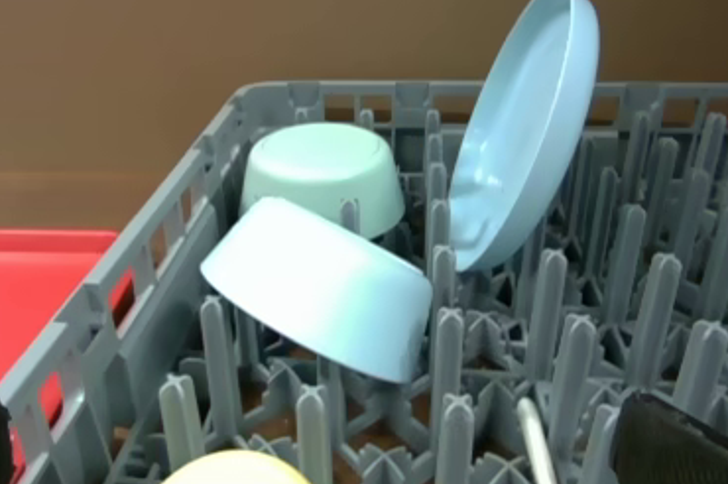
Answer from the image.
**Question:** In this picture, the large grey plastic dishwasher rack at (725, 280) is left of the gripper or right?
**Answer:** right

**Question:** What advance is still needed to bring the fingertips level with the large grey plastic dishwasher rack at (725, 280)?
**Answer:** ~23.0 centimeters

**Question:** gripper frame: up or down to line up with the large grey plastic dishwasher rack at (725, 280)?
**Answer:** down

